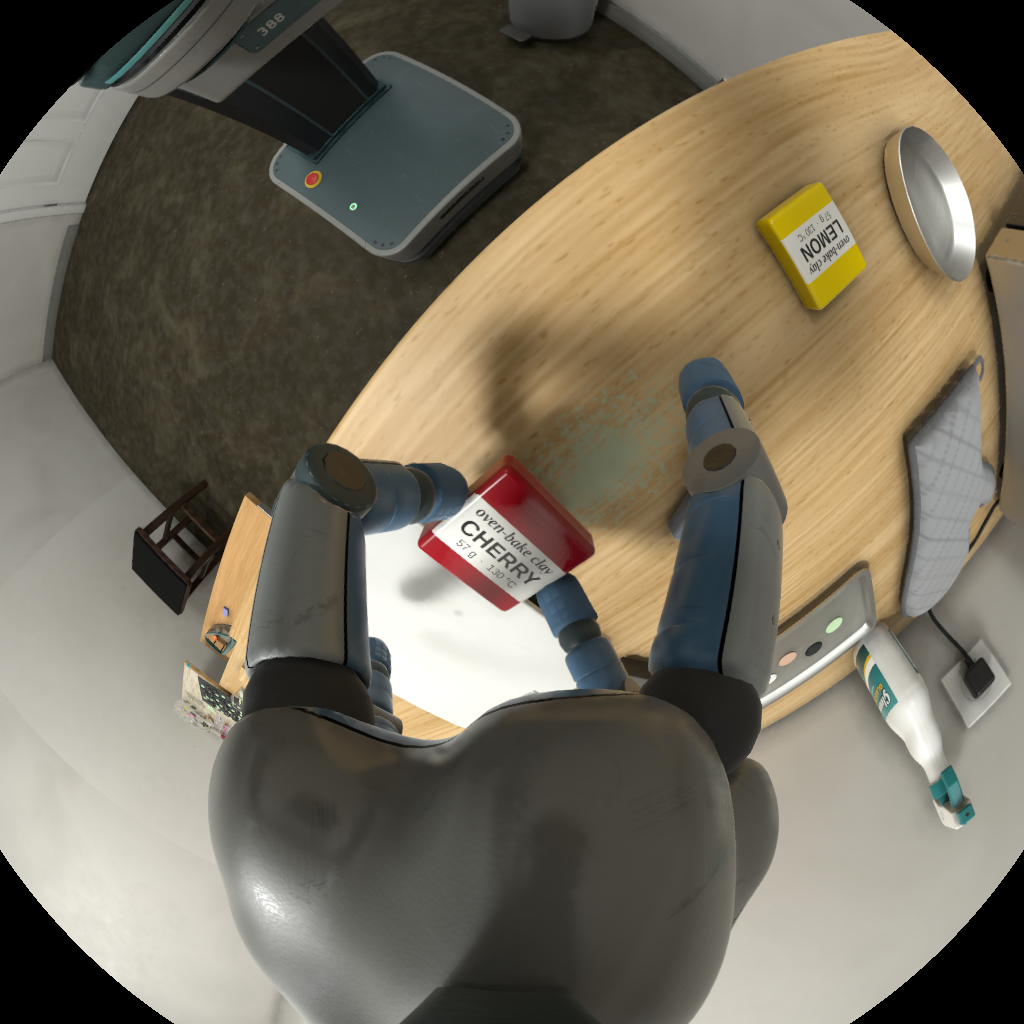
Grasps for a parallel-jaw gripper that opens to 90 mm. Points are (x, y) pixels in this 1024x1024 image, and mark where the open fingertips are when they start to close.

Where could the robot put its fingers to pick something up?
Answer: [[866, 188], [908, 186]]

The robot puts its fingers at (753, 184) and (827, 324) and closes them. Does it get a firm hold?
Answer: Yes

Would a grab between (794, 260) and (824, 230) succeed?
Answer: No

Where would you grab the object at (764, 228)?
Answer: [[770, 183], [840, 303]]

